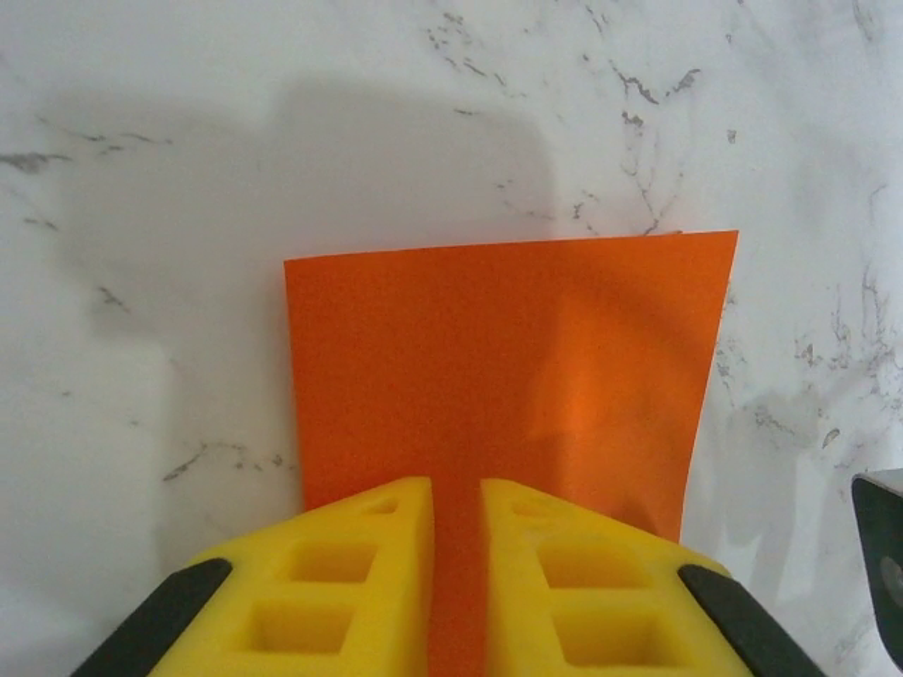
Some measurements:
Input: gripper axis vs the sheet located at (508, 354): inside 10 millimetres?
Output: No.
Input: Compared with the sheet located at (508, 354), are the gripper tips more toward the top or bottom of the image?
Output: Bottom.
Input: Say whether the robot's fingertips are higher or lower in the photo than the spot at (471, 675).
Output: Higher.
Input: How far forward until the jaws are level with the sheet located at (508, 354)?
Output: 17 millimetres.
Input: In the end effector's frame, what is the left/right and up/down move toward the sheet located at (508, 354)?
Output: 9 millimetres right, 21 millimetres up.
